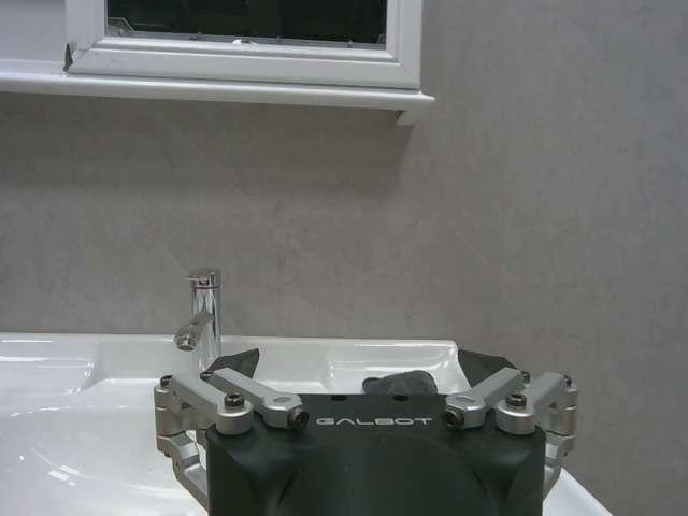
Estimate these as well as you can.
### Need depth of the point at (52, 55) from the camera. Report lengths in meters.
0.664 m

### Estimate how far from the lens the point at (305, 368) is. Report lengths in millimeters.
698 mm

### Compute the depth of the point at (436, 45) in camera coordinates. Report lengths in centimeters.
68.6 cm

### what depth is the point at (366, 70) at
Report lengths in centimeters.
57.8 cm

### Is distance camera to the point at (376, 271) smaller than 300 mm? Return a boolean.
false

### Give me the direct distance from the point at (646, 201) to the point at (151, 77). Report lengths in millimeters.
832 mm

